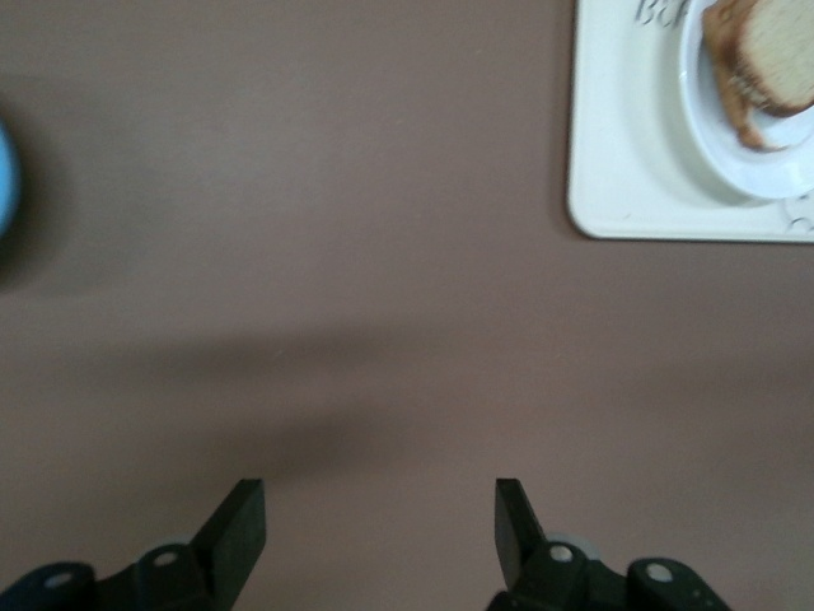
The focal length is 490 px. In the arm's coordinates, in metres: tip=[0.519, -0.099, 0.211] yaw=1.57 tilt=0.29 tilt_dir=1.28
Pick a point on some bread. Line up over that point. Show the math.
Bread: pixel (770, 52)
Going straight down, the gripper lands at: (317, 350)
Offset right in the picture ≈ 0.354 m
Offset up in the picture ≈ 0.215 m
Picture right, in the arm's axes = (cos(yaw), sin(yaw)) = (cos(1.57), sin(1.57)) = (0.001, 1.000)
Picture up, in the arm's axes = (-sin(yaw), cos(yaw)) = (-1.000, 0.001)
Move = offset right * picture right + offset up * picture up = 0.354 * (0.001, 1.000) + 0.215 * (-1.000, 0.001) = (-0.215, 0.354) m
New position = tip + move = (0.519, -0.099) + (-0.215, 0.354) = (0.304, 0.255) m
Distance to move = sqrt((-0.215)^2 + 0.354^2) = 0.414 m
Already lined up (within 0.02 m)? 0.414 >= 0.02, so no
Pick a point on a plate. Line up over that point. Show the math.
Plate: pixel (725, 141)
Going straight down, the gripper lands at: (317, 350)
Offset right in the picture ≈ 0.346 m
Offset up in the picture ≈ 0.153 m
Picture right, in the arm's axes = (cos(yaw), sin(yaw)) = (cos(1.57), sin(1.57)) = (0.001, 1.000)
Picture up, in the arm's axes = (-sin(yaw), cos(yaw)) = (-1.000, 0.001)
Move = offset right * picture right + offset up * picture up = 0.346 * (0.001, 1.000) + 0.153 * (-1.000, 0.001) = (-0.153, 0.346) m
New position = tip + move = (0.519, -0.099) + (-0.153, 0.346) = (0.366, 0.247) m
Distance to move = sqrt((-0.153)^2 + 0.346^2) = 0.378 m
Already lined up (within 0.02 m)? 0.378 >= 0.02, so no
